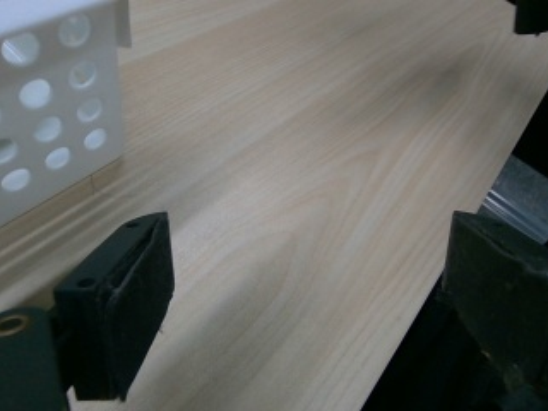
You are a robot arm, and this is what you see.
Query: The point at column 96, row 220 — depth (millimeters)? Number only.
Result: 147
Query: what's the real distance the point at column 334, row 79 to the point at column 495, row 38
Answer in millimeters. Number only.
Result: 187
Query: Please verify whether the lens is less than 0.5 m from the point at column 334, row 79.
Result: yes
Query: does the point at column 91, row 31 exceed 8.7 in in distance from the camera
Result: no
